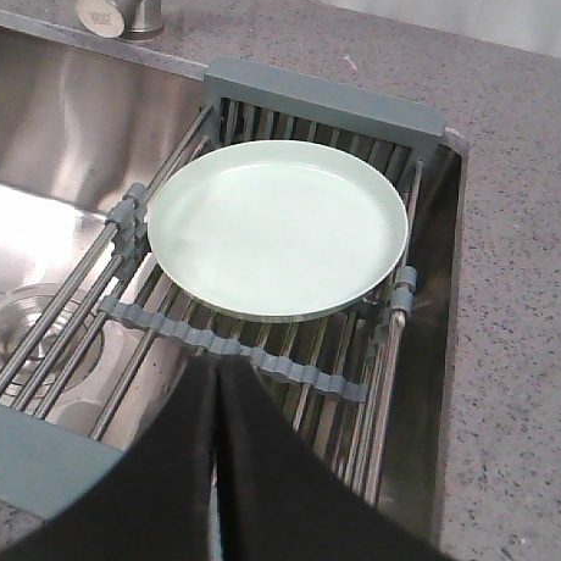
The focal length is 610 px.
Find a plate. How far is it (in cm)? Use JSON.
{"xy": [273, 231], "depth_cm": 43.0}
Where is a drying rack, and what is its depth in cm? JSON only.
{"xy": [333, 383], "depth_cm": 31.4}
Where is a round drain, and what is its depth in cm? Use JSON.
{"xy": [3, 328], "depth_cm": 51.2}
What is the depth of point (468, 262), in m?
0.350
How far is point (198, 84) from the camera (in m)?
0.493
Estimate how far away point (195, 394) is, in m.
0.098
